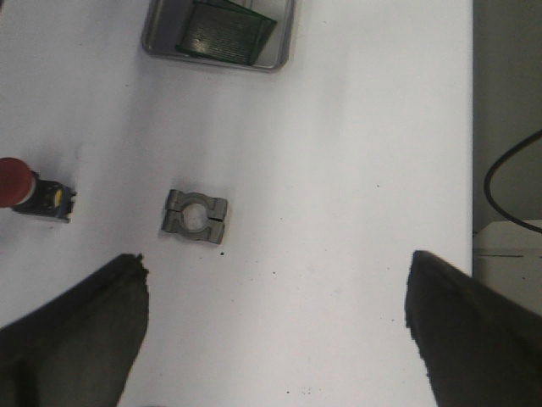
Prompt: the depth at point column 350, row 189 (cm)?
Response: About 37.5 cm

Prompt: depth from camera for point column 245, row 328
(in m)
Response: About 0.343 m

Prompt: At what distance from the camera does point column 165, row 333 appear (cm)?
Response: About 34.4 cm

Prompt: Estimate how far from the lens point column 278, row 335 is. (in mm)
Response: About 342 mm

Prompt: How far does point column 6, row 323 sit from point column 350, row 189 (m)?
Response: About 0.313 m

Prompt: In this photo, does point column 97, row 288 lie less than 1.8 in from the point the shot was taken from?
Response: No

